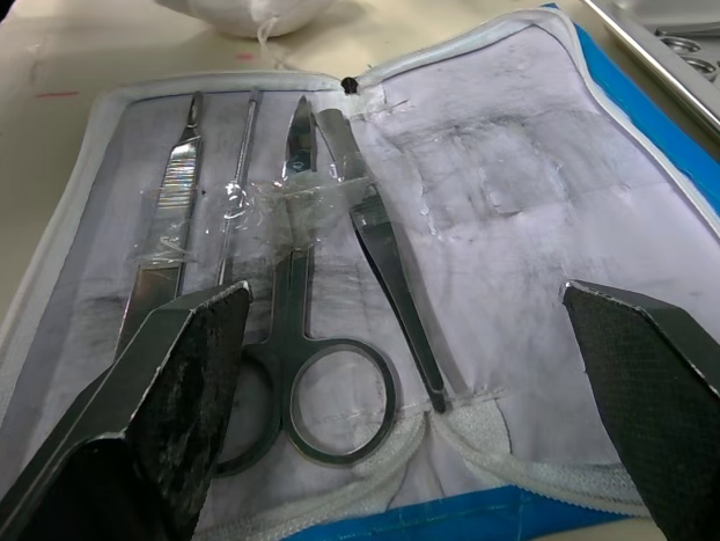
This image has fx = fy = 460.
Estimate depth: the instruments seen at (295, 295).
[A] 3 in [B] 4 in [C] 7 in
B
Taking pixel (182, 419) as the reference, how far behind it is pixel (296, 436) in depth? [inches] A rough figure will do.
1 in.
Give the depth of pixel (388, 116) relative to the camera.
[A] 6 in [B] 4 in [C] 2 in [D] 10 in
A
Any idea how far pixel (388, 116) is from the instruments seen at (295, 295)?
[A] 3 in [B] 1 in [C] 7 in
A
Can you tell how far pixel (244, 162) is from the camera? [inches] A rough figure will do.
5 in.
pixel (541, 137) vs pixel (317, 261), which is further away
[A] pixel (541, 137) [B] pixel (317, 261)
A
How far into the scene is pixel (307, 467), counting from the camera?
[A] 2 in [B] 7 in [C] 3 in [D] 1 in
C
